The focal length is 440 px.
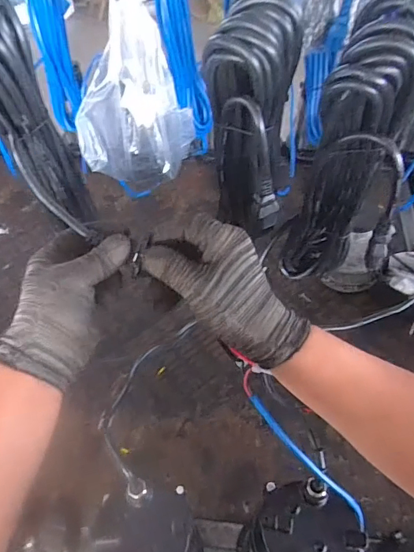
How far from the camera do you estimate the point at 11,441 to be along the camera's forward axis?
318 mm

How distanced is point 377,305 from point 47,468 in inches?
29.99

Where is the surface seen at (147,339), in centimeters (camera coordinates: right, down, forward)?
(-13.2, 14.1, 94.9)

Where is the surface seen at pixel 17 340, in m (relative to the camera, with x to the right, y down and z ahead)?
(-0.151, 0.051, 0.336)

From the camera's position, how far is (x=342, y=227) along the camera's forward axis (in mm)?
519

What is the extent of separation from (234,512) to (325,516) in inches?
9.85

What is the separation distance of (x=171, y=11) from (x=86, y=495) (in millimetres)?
799

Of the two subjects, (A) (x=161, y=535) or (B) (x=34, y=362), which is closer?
(B) (x=34, y=362)

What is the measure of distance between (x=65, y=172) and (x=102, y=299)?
462 millimetres

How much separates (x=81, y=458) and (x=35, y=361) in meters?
0.510

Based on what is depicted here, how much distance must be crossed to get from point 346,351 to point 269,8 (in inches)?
10.61

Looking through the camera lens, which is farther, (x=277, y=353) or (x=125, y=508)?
(x=125, y=508)

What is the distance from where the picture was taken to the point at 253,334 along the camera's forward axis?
1.203 ft

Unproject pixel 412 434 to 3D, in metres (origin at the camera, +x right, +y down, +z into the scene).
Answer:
(0.166, 0.129, 0.353)

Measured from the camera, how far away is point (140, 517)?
48.0 centimetres

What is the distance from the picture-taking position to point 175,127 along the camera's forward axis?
17.41 inches

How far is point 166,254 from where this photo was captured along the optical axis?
38.0cm

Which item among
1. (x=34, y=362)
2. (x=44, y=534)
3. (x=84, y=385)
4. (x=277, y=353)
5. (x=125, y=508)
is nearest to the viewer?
(x=34, y=362)

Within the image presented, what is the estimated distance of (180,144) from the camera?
45.2 centimetres

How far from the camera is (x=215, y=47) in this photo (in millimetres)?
351

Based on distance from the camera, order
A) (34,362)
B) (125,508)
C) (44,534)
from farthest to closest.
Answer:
(44,534)
(125,508)
(34,362)

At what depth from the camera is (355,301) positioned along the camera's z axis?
1.025m

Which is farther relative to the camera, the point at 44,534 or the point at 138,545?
the point at 44,534
